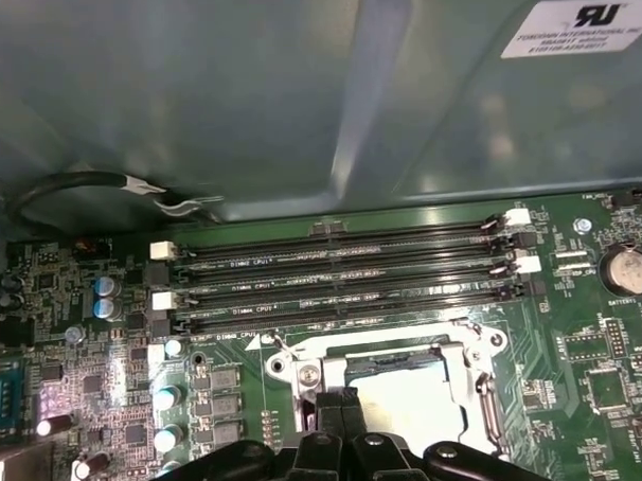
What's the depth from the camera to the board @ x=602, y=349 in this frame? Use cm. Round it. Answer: Around 18 cm.
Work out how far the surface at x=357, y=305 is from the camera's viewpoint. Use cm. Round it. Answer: Around 18 cm.
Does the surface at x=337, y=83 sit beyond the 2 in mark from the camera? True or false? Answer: True.
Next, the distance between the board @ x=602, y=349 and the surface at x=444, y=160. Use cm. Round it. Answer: Around 11 cm.
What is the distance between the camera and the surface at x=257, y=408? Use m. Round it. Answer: Around 0.17 m.
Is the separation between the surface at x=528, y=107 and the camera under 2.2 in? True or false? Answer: False.
